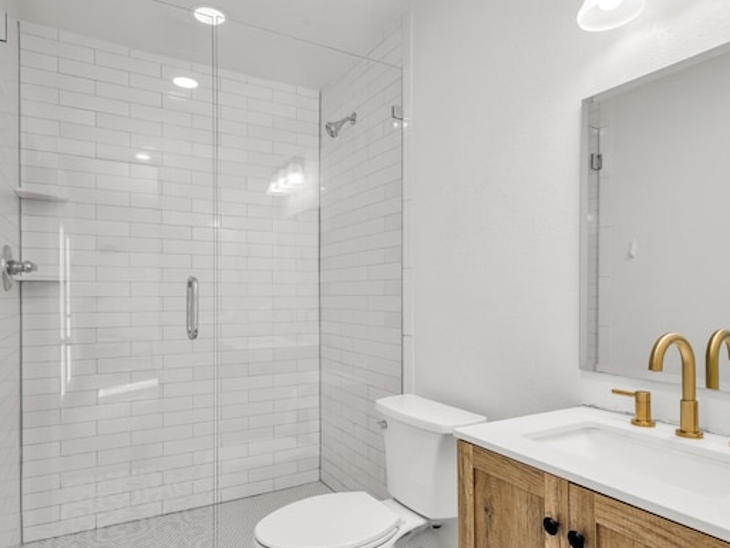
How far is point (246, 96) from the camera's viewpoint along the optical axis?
2639mm

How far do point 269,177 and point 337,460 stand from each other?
5.11ft

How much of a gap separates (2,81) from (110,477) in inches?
68.3

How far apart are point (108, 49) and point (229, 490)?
87.7 inches

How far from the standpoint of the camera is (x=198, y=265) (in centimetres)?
250

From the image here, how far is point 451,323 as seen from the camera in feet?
6.37

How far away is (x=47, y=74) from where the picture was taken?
87.8 inches

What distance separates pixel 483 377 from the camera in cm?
178

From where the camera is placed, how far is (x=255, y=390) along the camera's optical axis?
8.47ft

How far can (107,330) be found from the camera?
7.66 ft

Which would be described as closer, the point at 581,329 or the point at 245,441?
the point at 581,329

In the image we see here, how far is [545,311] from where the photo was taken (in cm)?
156

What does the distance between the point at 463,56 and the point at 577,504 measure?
1629 millimetres

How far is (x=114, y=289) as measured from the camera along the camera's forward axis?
2346 mm

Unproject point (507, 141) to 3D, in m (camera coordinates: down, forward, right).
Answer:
(-0.45, 1.72, 0.49)

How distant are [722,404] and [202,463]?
2213 millimetres

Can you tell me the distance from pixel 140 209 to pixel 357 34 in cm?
137

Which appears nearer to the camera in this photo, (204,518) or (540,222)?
(540,222)

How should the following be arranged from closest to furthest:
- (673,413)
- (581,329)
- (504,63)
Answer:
1. (673,413)
2. (581,329)
3. (504,63)

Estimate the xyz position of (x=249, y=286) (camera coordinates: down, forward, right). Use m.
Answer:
(0.07, 2.60, -0.61)

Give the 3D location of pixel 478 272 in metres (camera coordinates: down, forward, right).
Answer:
(0.00, 1.81, 0.42)

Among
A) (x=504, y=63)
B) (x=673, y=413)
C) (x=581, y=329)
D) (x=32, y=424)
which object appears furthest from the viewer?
(x=32, y=424)

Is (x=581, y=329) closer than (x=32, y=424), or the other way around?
(x=581, y=329)
